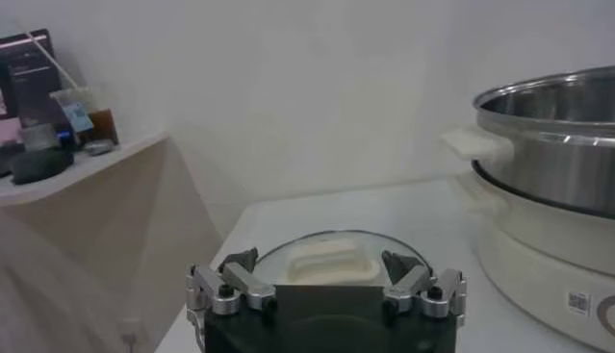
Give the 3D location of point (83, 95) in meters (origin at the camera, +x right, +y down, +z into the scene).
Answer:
(-0.435, -0.156, 0.611)

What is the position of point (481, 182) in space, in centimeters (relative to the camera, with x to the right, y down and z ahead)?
(19.2, 0.6, 34.6)

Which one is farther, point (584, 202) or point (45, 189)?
point (45, 189)

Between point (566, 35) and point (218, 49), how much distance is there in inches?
25.76

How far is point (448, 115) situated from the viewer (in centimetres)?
64.4

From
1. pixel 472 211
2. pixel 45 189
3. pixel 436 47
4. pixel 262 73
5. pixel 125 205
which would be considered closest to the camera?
pixel 472 211

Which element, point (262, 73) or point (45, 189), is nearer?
point (45, 189)

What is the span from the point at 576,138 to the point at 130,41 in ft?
2.531

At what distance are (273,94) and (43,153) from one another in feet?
1.368

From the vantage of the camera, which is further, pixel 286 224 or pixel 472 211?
pixel 286 224

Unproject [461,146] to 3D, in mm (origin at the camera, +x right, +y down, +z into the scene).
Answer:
(155, -30, 317)

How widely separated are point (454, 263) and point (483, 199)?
14.9 cm

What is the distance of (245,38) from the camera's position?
2.103ft

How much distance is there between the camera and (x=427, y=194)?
63.4 centimetres

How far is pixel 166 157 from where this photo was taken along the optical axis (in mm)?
759

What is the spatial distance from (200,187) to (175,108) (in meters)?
0.194

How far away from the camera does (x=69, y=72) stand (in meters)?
0.713

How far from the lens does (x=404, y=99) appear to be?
2.113ft

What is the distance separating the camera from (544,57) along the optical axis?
58.0cm

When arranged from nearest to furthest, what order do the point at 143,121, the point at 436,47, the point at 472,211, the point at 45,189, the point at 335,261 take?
1. the point at 472,211
2. the point at 335,261
3. the point at 45,189
4. the point at 436,47
5. the point at 143,121

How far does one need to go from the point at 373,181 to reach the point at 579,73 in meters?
0.398

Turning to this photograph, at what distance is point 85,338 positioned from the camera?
1025 mm

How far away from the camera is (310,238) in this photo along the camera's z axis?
0.564 meters
